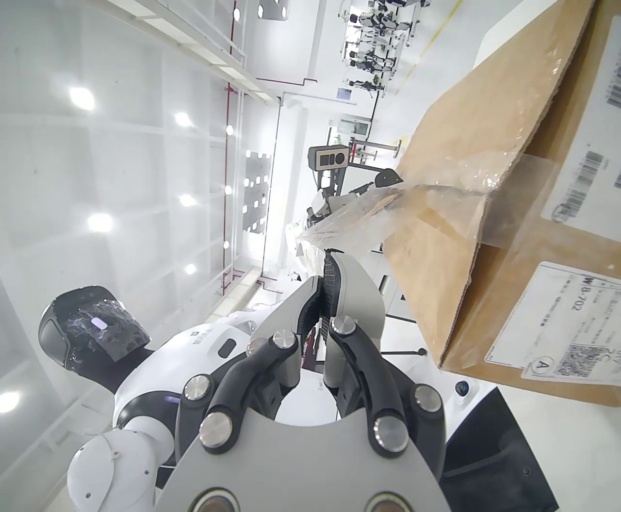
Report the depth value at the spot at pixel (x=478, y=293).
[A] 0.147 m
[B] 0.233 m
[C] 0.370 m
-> A
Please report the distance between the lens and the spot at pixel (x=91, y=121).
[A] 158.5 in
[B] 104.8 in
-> B
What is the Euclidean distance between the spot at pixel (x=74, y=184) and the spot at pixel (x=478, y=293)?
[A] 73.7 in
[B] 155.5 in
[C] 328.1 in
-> B
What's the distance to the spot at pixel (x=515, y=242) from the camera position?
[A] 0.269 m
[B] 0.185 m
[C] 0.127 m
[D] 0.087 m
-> C
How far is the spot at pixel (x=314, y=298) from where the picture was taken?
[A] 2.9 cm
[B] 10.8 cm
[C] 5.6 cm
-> B
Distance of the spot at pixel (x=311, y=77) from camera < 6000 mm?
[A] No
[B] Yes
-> B
